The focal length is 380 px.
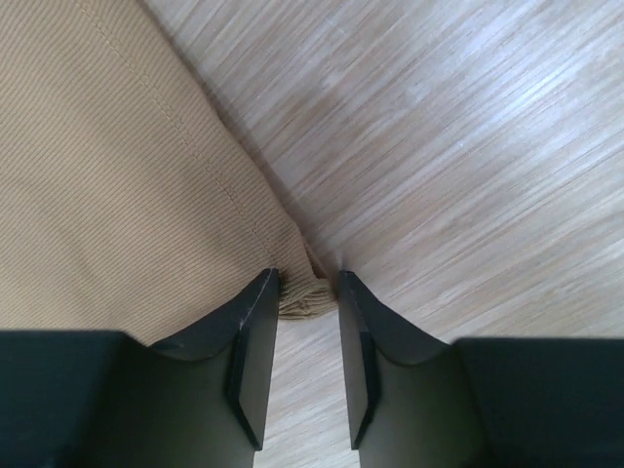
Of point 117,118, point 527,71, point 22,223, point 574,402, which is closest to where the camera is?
point 574,402

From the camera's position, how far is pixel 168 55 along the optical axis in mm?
125

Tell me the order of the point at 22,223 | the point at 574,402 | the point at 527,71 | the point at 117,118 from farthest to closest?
the point at 22,223 > the point at 117,118 > the point at 527,71 > the point at 574,402

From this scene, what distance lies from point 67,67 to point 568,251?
0.19 m

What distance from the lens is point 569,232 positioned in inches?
5.11

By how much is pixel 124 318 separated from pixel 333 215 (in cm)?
11.2

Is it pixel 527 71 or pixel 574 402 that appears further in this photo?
pixel 527 71

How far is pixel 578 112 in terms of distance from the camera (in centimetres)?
11.4

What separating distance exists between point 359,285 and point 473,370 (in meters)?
0.10

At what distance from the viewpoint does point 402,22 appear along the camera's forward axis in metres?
0.11

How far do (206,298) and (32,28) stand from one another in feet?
0.38

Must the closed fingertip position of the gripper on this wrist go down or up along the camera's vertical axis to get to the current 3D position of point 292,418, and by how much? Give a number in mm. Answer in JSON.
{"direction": "down", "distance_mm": 75}

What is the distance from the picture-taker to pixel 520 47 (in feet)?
0.36

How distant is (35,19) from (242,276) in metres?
0.11

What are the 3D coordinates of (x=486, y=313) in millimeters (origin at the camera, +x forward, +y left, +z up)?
(148, -67, -31)

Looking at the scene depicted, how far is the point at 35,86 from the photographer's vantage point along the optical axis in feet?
0.45

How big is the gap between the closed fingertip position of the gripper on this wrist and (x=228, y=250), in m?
0.03

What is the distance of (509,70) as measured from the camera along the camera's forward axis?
11.3cm

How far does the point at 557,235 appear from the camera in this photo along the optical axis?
0.429 ft

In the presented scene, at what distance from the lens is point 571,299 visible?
5.51 inches

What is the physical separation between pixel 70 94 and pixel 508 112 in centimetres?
15.0

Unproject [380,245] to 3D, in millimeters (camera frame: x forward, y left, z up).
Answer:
(143, -25, -4)

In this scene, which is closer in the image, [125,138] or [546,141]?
[546,141]

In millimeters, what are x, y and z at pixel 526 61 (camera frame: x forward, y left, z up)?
(111, -62, 50)

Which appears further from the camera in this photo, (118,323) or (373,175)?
(118,323)

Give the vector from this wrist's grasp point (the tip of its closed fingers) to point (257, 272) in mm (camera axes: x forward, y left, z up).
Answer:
(4, 19, 2)

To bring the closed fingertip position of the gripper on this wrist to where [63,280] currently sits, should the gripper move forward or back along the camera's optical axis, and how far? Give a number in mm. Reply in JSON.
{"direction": "forward", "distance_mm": 24}
